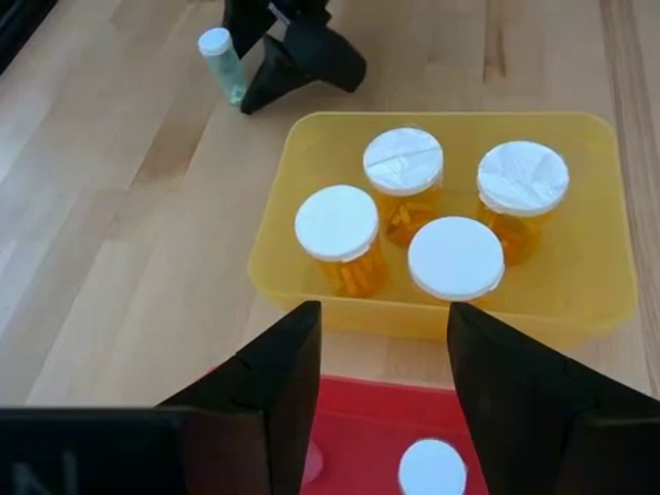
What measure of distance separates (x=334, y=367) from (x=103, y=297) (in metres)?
0.184

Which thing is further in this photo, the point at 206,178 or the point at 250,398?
the point at 206,178

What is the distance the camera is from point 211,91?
0.429 m

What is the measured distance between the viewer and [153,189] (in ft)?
1.239

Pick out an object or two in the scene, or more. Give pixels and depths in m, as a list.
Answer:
- yellow bin (311, 138): 0.286 m

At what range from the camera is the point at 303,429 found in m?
0.085

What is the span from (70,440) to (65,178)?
439 mm

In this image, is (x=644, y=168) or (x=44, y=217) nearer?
(x=644, y=168)

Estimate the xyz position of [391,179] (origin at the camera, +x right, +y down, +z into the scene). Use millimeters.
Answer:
(34, -38, 247)

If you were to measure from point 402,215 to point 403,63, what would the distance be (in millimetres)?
197

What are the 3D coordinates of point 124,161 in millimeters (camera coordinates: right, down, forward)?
(-184, -77, 403)

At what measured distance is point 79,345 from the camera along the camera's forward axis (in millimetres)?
315

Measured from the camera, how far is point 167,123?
41.8 cm

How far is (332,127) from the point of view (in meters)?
0.286

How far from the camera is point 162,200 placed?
0.370 meters

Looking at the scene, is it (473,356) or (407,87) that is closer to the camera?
(473,356)

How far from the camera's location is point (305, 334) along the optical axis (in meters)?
0.086

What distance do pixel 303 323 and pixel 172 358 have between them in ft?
0.768
